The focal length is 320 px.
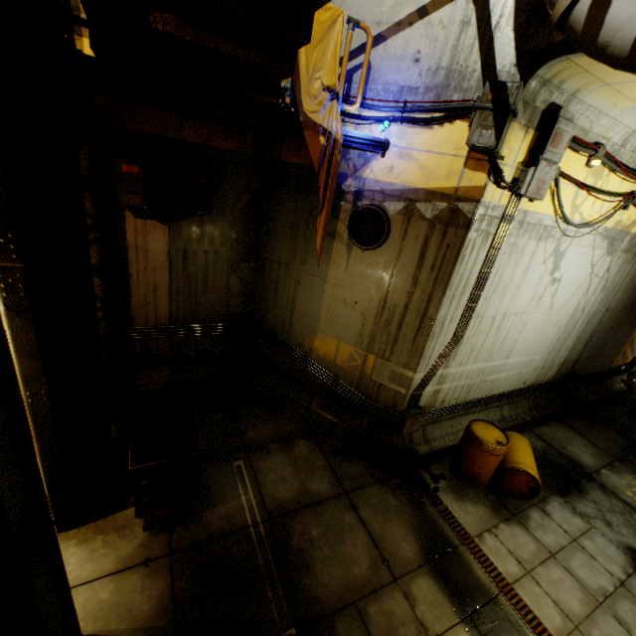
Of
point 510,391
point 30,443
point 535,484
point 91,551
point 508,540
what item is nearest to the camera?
point 30,443

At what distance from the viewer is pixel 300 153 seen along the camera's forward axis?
20.3 feet

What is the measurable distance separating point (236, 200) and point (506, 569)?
8347 mm

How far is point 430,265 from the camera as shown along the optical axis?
5641mm

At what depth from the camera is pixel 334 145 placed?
4984mm

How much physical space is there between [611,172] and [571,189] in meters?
1.07

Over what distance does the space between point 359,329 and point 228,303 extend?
10.7 feet

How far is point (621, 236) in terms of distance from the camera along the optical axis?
24.5ft

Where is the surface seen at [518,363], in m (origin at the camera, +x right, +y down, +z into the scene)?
(5.12, 1.16, 8.12)

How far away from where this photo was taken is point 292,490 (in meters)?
5.84

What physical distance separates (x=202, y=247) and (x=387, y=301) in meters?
4.07

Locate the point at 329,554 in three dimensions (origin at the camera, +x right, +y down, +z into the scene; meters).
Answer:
(0.18, 3.69, 4.98)

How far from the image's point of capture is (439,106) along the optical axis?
4840 mm

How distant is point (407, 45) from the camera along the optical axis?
4879 millimetres

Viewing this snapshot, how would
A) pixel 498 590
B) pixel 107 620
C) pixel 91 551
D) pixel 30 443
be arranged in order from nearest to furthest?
pixel 30 443 → pixel 107 620 → pixel 91 551 → pixel 498 590

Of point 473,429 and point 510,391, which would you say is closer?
point 473,429

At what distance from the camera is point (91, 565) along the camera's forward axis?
4.30 meters

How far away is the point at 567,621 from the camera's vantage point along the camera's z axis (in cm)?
474

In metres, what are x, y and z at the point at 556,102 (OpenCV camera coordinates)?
(3.56, -3.21, 4.74)

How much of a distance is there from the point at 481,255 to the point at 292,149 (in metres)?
4.10

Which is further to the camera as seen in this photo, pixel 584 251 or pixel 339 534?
pixel 584 251

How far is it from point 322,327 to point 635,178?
7.11 meters

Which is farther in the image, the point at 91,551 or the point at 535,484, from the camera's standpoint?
the point at 535,484
